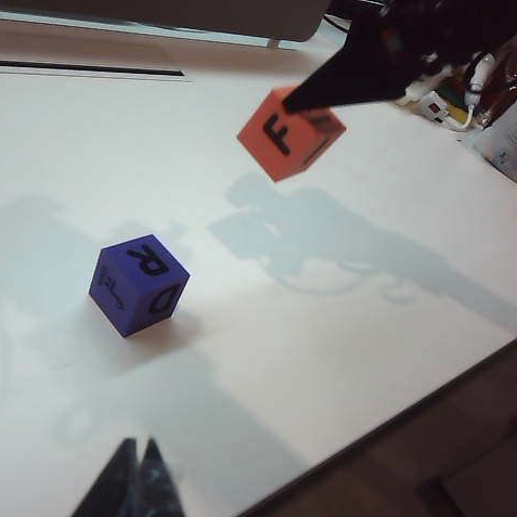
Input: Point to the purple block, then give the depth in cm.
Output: 139,283, 35.4 cm
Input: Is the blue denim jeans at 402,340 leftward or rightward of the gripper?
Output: can't see any blue denim jeans
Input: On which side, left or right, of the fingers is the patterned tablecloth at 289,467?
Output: not in view
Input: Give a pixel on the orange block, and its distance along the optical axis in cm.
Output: 291,131, 36.0 cm
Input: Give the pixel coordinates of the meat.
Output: not in frame
